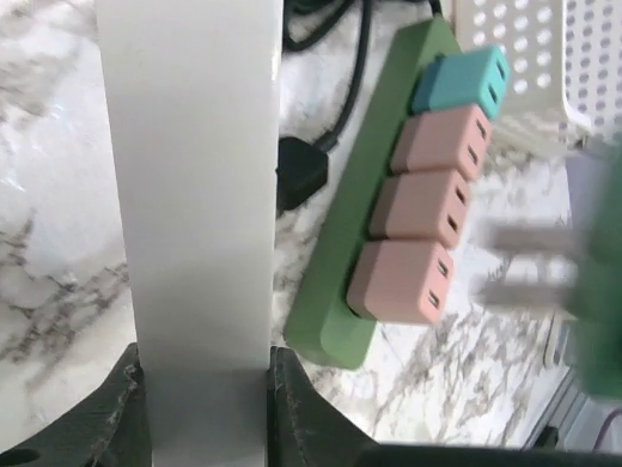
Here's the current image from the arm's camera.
Q1. Along the approach direction, how far must the gripper still advance to reach the green strip at 328,334? [inches]
A1. Roughly 3.4 inches.

Q2. From the jaws, how far left or right is the green strip at 328,334? [inches]
A2. 2.2 inches to the right.

Q3. What is the Euclidean distance from the gripper fingertips to the white strip at 190,49? [inches]
A3. Roughly 3.4 inches.

